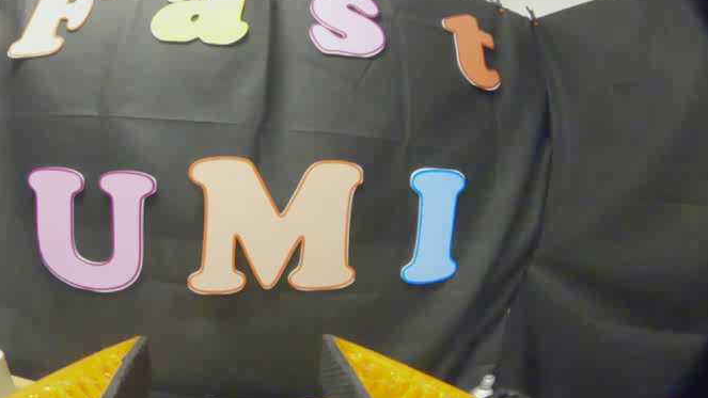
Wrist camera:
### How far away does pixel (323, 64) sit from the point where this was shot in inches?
29.8

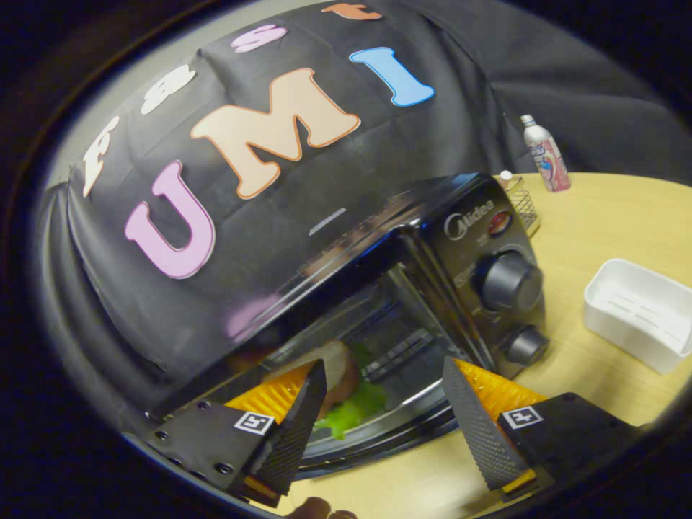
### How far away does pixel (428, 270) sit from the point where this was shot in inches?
3.5

